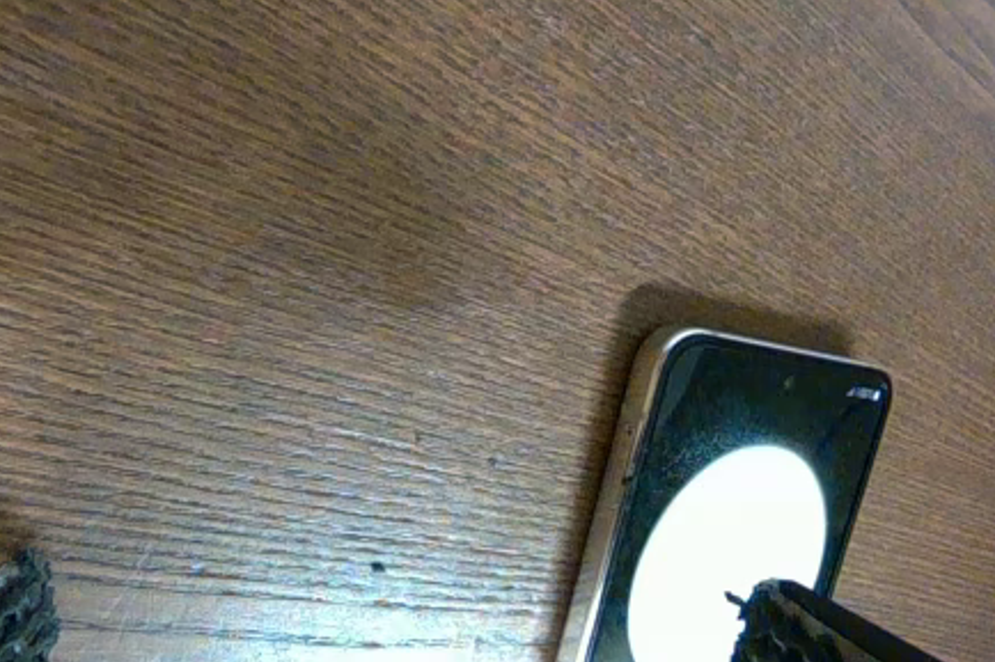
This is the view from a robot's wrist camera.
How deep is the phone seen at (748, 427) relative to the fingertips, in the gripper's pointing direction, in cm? ~5.5 cm
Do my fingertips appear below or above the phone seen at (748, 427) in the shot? below
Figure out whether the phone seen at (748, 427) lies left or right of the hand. right
